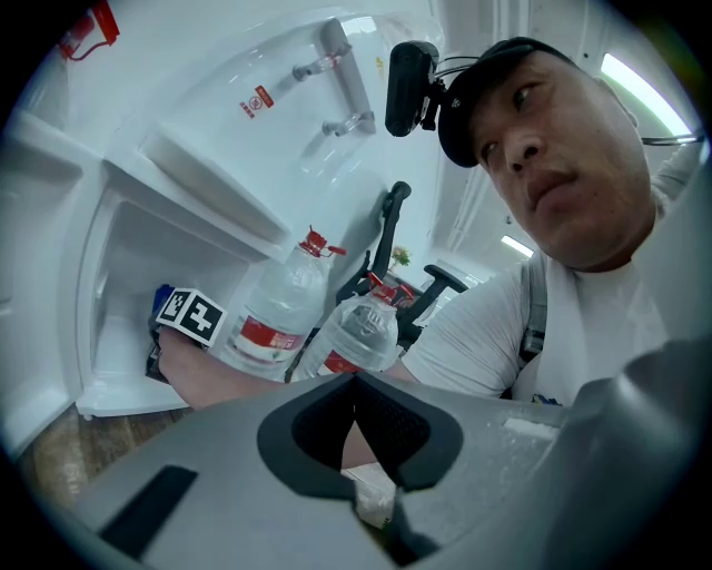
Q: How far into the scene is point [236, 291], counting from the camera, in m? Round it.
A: about 0.28 m
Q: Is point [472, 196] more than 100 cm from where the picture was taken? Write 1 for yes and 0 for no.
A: 1
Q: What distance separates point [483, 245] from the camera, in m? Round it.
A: about 3.71 m
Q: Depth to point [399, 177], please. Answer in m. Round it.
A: about 1.11 m
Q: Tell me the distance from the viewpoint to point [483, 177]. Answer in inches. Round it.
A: about 82 in
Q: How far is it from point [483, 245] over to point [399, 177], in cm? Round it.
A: about 398 cm
